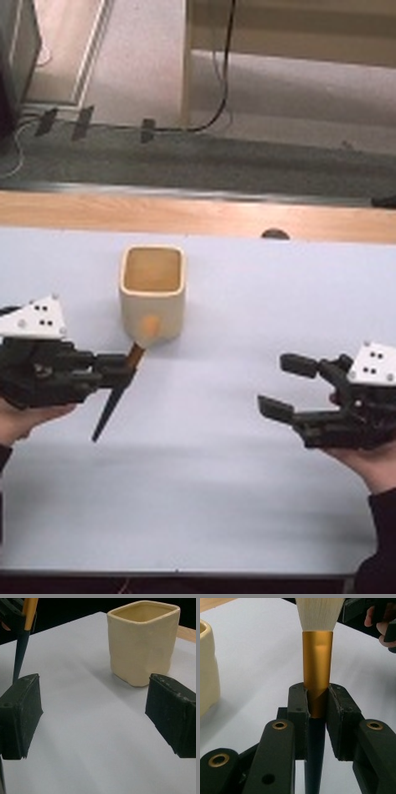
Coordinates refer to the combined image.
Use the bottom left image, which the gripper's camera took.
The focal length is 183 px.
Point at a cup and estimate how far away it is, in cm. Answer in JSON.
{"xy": [143, 643], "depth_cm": 24.5}
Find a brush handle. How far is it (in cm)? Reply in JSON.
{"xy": [21, 647], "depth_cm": 22.6}
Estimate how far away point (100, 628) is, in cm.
51.5
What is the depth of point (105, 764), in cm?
21.1
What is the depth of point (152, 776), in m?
0.192
